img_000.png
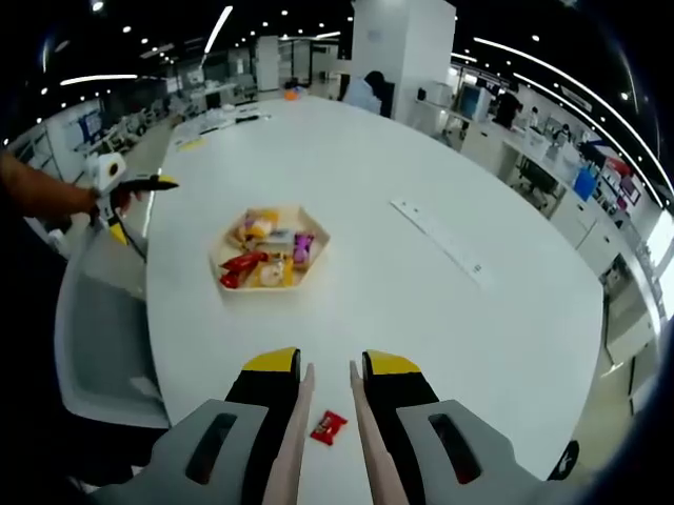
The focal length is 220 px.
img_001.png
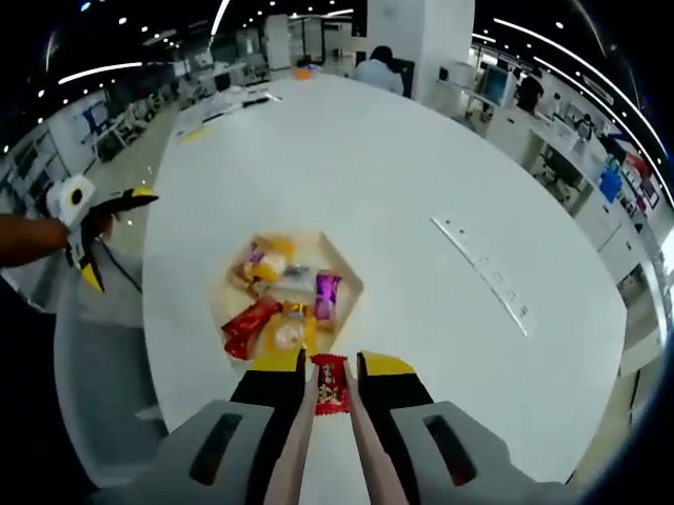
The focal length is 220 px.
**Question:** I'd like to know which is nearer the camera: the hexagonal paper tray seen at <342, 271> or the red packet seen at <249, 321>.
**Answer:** the red packet

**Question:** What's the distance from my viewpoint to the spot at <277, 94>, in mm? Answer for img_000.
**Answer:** roughly 4338 mm

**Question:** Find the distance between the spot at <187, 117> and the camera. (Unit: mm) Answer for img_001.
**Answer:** roughly 921 mm

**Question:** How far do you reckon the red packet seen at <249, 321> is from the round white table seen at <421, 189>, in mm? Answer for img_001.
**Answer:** roughly 432 mm

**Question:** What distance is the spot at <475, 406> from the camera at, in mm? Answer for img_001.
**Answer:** roughly 210 mm

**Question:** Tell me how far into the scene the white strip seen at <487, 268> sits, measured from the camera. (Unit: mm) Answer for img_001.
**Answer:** roughly 339 mm

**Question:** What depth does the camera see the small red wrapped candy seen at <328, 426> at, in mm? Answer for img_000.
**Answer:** roughly 211 mm

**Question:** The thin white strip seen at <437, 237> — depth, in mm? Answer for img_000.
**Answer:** roughly 452 mm

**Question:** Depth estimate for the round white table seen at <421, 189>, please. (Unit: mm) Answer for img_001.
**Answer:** roughly 460 mm

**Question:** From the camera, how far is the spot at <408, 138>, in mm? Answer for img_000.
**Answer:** roughly 884 mm

